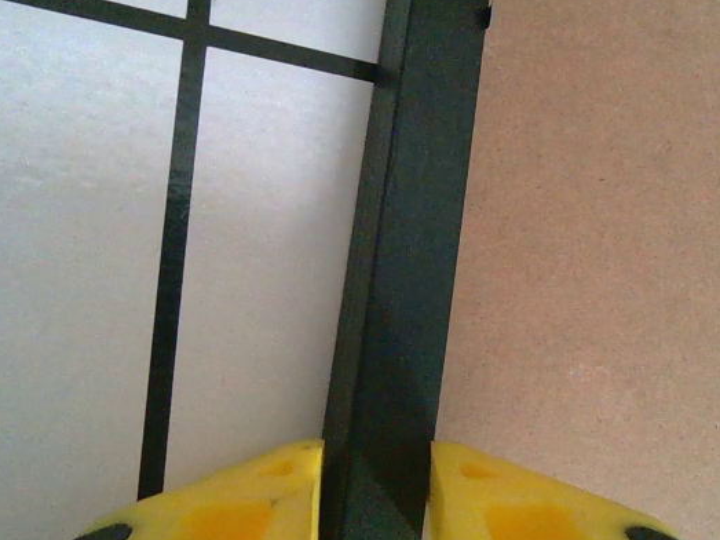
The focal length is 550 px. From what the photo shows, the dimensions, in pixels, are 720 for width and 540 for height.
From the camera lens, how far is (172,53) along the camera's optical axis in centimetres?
9.4

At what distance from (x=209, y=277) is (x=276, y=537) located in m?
0.046

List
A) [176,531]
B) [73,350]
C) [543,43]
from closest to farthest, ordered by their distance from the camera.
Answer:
1. [176,531]
2. [73,350]
3. [543,43]

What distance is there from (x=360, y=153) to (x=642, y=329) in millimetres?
75

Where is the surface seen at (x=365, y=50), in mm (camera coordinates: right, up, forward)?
(1, 43, 106)

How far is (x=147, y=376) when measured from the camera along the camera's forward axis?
9.0cm

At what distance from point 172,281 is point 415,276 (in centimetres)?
4.1

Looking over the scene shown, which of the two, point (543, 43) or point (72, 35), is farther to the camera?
point (543, 43)

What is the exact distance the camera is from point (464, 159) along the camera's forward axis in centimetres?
9.3

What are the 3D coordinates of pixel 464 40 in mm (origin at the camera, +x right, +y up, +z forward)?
(18, 40, 94)

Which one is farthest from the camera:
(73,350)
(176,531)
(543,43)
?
(543,43)

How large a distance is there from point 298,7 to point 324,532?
0.092 m

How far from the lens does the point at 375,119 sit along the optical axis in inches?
3.93

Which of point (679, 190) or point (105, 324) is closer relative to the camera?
point (105, 324)

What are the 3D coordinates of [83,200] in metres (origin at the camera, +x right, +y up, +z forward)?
(-0.045, 0.011, 0.088)

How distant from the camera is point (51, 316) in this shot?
0.281 feet

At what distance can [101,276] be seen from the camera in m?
0.088

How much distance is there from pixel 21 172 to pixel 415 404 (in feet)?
0.237

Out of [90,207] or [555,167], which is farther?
[555,167]

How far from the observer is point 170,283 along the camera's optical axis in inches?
3.61

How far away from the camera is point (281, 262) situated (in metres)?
0.098

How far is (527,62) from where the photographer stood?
0.110 metres

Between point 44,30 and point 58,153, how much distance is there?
0.020 meters
